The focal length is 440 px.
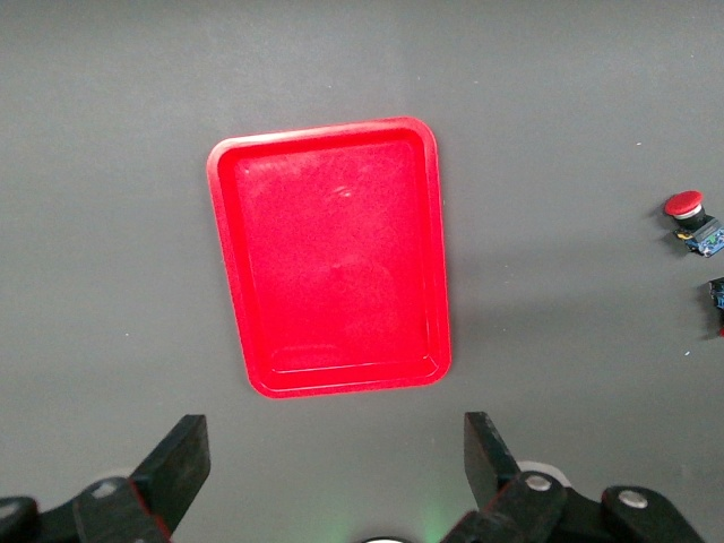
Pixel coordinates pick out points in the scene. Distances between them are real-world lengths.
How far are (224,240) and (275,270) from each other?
7.4 cm

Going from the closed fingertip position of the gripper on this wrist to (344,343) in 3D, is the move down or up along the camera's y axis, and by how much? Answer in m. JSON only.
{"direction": "down", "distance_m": 0.027}

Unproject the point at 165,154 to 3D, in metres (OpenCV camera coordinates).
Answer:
(-0.241, -0.147, 0.525)

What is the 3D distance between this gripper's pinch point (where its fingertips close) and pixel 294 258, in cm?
40.9

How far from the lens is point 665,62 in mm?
493

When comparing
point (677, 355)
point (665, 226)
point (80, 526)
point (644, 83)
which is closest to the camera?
point (80, 526)

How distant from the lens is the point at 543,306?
22.47 inches

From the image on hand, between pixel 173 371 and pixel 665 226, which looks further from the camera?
pixel 173 371

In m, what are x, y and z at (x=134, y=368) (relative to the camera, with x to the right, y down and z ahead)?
(-0.320, 0.127, 0.601)

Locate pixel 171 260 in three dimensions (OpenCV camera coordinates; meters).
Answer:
(-0.249, -0.020, 0.560)

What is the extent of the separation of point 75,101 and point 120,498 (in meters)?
0.561

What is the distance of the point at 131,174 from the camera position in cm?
53.2

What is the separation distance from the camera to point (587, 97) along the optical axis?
0.504 m

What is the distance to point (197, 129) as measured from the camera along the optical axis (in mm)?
517

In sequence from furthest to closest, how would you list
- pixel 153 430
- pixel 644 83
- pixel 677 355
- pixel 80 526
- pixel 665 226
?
pixel 153 430 > pixel 677 355 > pixel 665 226 > pixel 644 83 > pixel 80 526

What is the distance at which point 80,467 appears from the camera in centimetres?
64.5

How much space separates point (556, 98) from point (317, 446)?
1.807ft

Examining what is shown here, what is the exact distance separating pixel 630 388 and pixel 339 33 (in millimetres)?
593

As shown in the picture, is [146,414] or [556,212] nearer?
[556,212]

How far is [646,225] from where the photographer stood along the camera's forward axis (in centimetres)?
54.3

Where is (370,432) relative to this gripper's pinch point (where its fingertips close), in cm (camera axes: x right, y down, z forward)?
(1.7, 16.1, 46.0)

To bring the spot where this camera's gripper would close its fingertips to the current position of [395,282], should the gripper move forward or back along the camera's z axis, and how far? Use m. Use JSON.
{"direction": "forward", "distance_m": 0.399}

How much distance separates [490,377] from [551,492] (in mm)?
521

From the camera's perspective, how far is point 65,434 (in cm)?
63.1

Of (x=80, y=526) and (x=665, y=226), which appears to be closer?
(x=80, y=526)

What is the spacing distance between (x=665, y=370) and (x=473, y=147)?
405 mm

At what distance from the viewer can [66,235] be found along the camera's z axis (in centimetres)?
55.3
